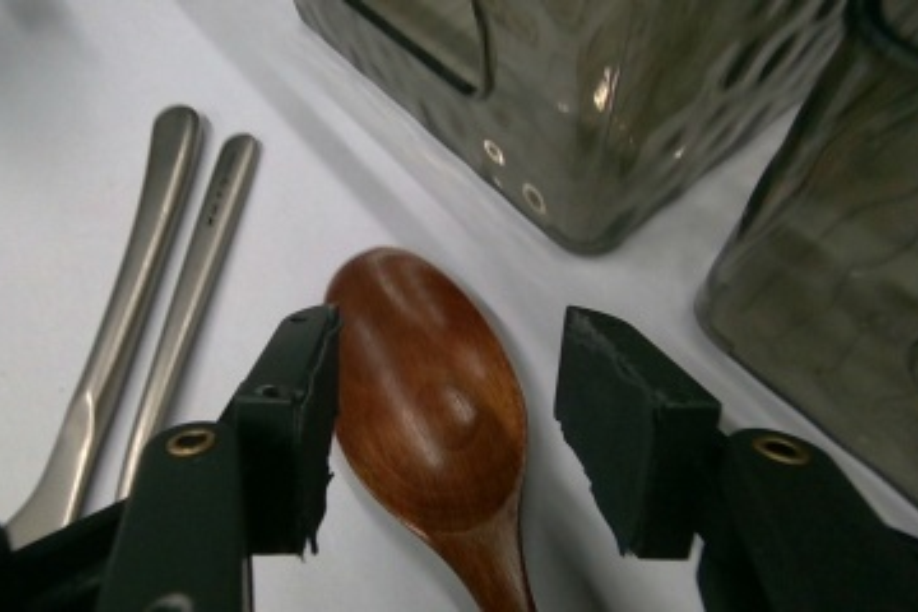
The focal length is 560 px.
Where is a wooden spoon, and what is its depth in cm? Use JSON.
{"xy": [429, 427], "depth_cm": 9.7}
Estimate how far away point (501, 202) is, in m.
0.151
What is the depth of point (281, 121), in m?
0.184
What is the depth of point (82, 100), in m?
0.213
